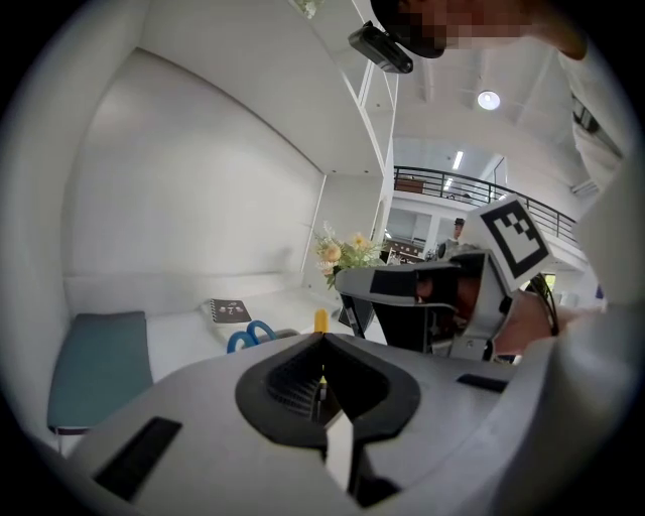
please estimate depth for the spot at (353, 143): I'd estimate 35.5 cm.
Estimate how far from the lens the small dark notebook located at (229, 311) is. Roughly 30.2 cm from the viewpoint.
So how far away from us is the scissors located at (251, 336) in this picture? I'd say 12.4 cm.
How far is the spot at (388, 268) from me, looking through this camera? 11.9 cm.
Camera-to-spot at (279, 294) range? About 50.6 cm.
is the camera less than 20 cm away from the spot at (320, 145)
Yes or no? No
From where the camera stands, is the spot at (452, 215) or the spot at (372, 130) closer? The spot at (372, 130) is closest.
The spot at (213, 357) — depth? Depth: 19.5 cm.
